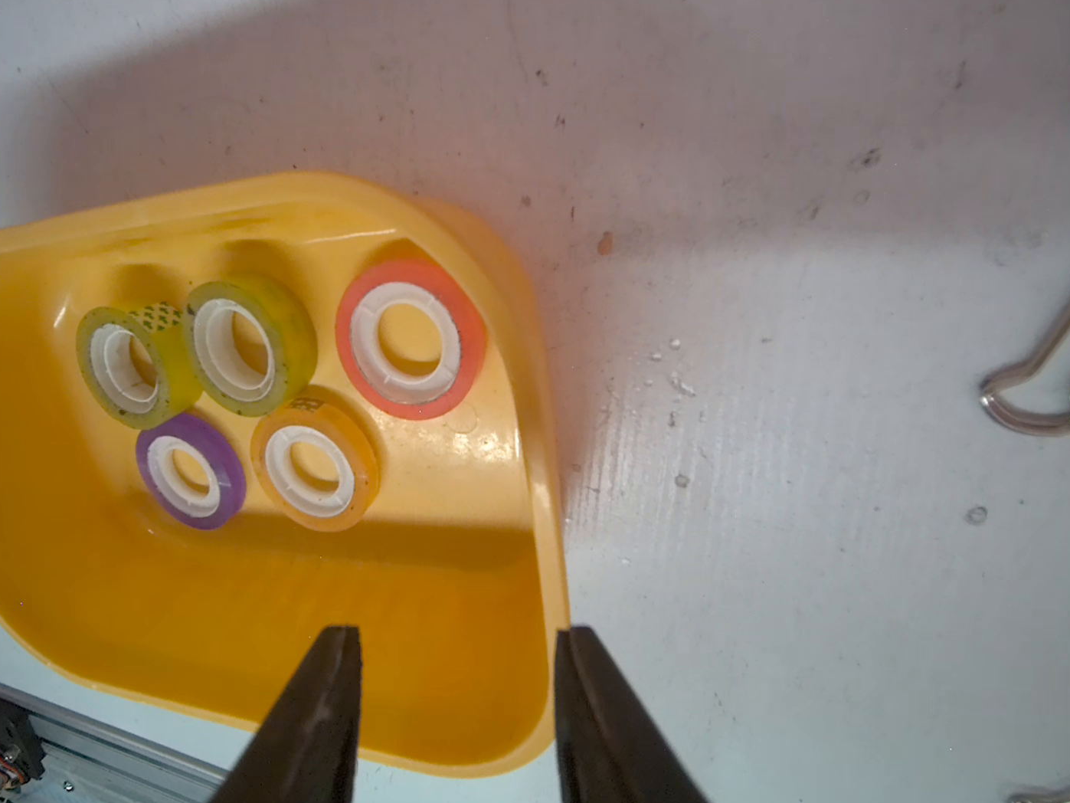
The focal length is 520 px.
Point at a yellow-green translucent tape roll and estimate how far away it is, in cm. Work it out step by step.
Pixel: (142, 398)
Edges: (121, 307), (153, 426)
Size in pixels = sqrt((153 - 121)**2 + (426 - 307)**2) = 123 px
True size ~ 4.6 cm
Depth = focal length * true size / size in pixels = 520 * 4.6 / 123 = 19.4 cm
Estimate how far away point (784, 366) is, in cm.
15.0
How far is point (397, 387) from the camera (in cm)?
18.0
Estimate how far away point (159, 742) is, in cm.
34.8
